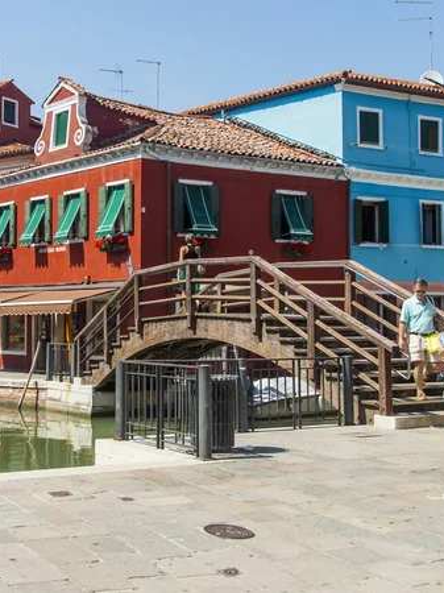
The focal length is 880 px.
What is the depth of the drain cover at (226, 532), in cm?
574.6
